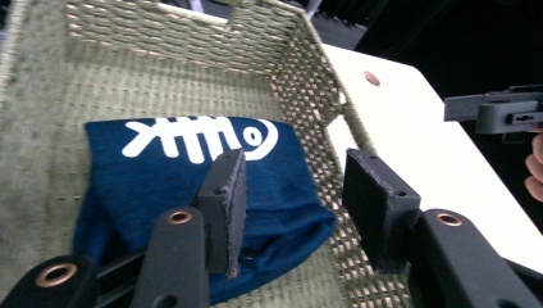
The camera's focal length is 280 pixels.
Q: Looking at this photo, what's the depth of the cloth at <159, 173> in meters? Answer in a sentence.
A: The z-distance from the camera to the cloth at <159, 173> is 0.21 m.
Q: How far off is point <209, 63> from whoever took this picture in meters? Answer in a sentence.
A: The distance from the camera to point <209, 63> is 0.38 m.
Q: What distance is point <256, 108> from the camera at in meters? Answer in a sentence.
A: In camera coordinates, point <256, 108> has a depth of 0.38 m.
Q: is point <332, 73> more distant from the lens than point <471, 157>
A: no
